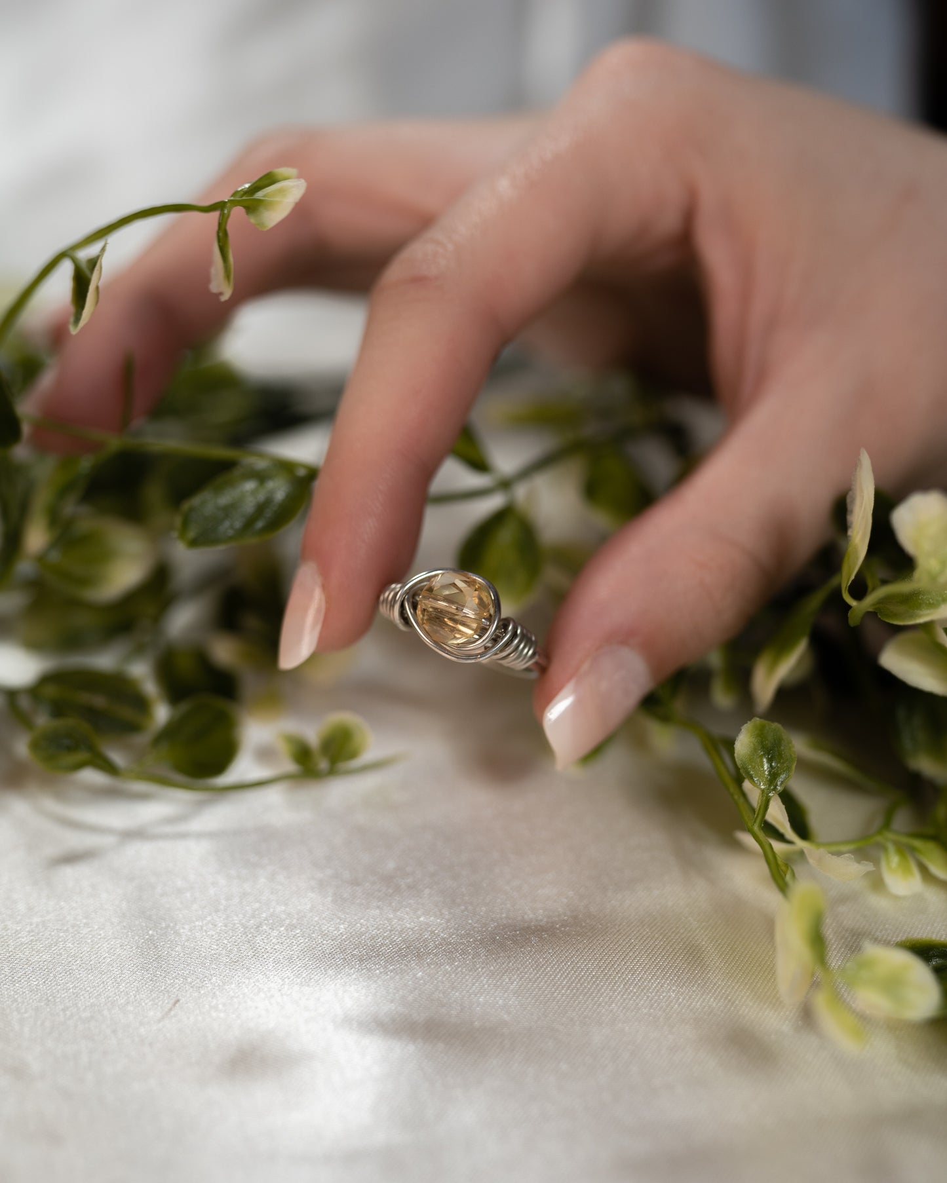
How long is the ring @ 462,620 from one end to the other in cm? -> I'd say 2.2 cm.
Find the depth of the ring @ 462,620. [cm] -> That's 19.3 cm.
Camera distance of the green leaf @ 858,521 in cm? -> About 18.1 cm from the camera.
If I'm looking through this camera, how far away is the faceted golden gemstone in cm? -> It's roughly 19.4 cm from the lens.
I need the length of the green leaf @ 858,521. [cm] -> About 1.7 cm, I think.
